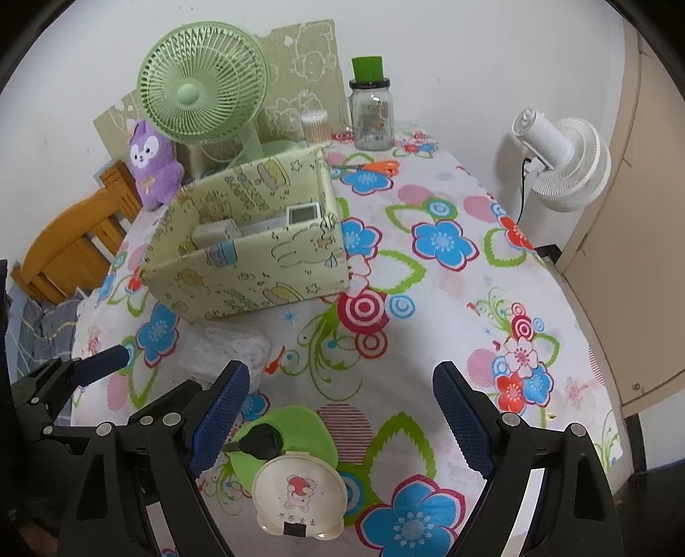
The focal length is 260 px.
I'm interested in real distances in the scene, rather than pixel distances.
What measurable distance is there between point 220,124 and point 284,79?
235 millimetres

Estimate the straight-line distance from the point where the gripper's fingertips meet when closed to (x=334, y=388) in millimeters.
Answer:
100

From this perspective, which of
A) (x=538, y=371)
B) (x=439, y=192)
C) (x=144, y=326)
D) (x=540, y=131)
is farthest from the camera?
(x=540, y=131)

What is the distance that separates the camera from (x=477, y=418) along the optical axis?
71 mm

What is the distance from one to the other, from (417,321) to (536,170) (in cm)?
59.6

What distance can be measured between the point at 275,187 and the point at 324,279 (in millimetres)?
154

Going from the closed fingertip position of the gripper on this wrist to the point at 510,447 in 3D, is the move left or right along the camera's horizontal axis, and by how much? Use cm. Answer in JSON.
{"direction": "right", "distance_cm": 4.8}

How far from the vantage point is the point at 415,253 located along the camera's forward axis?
290mm

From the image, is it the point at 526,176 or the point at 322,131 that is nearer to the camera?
the point at 322,131

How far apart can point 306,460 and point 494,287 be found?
245 millimetres

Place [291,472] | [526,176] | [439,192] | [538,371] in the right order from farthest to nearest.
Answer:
[526,176] → [439,192] → [538,371] → [291,472]

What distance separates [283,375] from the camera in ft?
0.76

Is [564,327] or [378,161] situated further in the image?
[378,161]

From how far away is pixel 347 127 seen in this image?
526 mm

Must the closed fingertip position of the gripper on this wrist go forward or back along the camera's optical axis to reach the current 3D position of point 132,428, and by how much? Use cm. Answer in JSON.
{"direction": "back", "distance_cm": 6.6}

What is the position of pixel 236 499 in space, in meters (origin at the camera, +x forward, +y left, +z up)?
(0.165, 0.091, -0.181)

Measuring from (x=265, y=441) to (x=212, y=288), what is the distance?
144mm

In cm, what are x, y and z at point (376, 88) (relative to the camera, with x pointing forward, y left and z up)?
(34.0, -5.9, 34.2)

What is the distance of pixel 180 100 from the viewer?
0.24 metres

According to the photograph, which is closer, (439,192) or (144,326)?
(144,326)

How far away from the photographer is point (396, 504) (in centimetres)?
15.3

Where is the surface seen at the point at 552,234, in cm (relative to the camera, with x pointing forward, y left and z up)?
(97.3, -104.8, 29.1)

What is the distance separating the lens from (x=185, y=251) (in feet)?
0.92

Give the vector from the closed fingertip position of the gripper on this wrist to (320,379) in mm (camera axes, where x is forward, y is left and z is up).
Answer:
(96, 19, -40)

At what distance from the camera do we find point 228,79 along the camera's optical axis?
238mm

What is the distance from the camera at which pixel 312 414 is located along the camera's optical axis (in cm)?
20.0

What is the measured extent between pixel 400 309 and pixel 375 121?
348 millimetres
